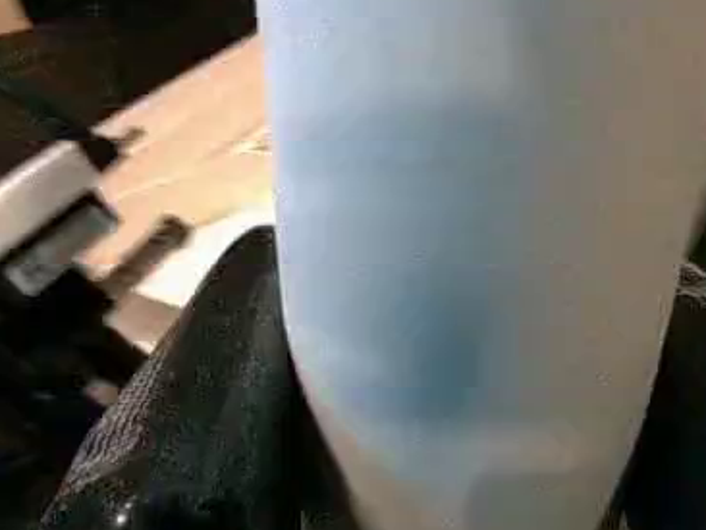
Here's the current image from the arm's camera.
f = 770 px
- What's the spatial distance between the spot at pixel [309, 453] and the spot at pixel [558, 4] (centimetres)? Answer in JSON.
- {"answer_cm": 5.0}
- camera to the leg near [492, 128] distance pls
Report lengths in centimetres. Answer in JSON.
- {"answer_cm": 5.1}
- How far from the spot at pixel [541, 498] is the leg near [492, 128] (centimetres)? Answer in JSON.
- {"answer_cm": 3.8}
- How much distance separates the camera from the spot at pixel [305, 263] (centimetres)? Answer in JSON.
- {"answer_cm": 6.4}
